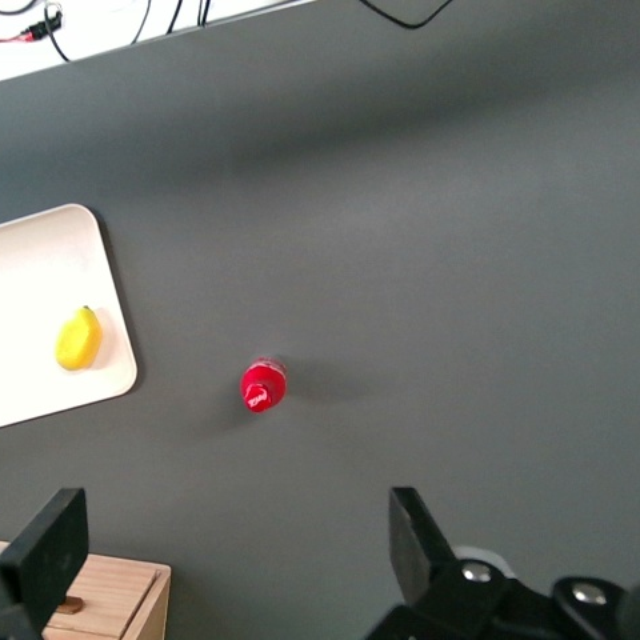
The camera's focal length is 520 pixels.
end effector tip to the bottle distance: 0.38 metres
